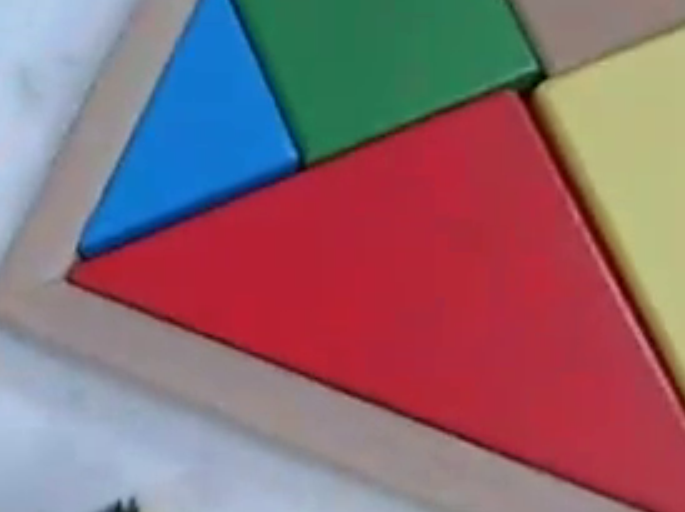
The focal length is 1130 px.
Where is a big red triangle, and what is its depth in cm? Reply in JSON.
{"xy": [426, 273], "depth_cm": 15.5}
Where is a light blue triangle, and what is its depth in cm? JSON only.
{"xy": [208, 141], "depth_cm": 16.7}
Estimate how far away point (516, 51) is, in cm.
16.1
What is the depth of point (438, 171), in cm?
15.9
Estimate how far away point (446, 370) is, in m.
0.151
